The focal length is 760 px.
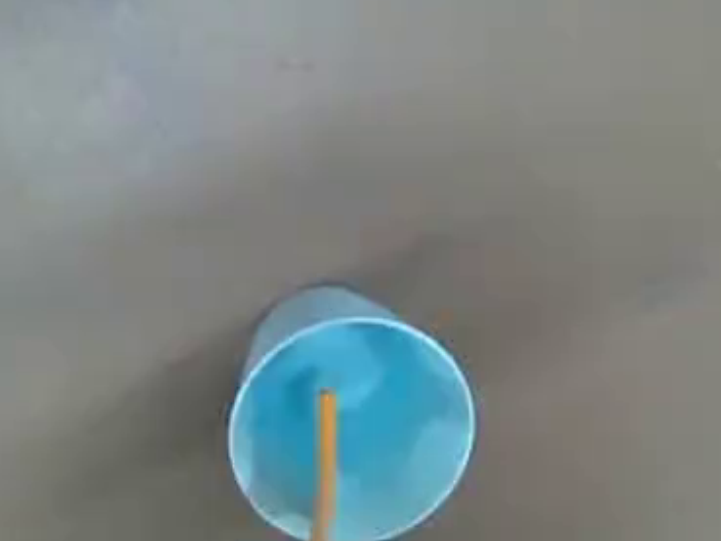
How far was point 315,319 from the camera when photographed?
232mm

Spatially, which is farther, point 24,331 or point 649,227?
point 649,227

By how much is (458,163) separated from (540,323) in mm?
77

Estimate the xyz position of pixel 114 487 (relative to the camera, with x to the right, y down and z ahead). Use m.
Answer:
(-0.100, 0.088, 0.299)

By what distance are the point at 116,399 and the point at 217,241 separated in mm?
74

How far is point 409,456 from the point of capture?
0.845 ft

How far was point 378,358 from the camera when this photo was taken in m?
0.298

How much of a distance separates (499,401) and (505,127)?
11.4 centimetres

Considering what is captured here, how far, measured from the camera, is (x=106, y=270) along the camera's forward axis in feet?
0.932

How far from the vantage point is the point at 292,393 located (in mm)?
294

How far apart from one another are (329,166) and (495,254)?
7.6 centimetres

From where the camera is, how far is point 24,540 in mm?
297

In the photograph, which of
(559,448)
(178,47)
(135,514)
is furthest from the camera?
(559,448)

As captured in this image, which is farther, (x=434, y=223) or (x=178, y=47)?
(x=434, y=223)

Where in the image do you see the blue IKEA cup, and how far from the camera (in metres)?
[387, 450], 0.270 metres

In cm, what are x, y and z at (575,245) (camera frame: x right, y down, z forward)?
(8.9, -1.0, 31.5)

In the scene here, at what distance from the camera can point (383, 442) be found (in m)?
0.274

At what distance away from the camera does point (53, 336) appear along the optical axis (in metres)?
0.285
